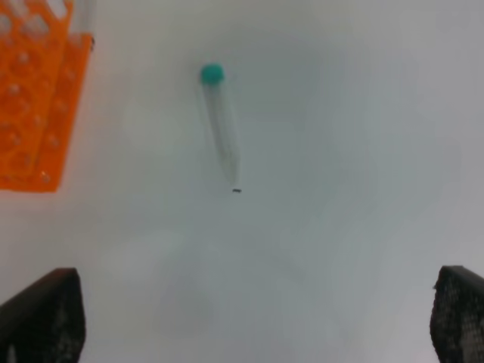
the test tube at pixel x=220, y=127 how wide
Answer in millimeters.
21 mm.
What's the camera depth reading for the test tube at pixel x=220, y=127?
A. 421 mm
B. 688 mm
A
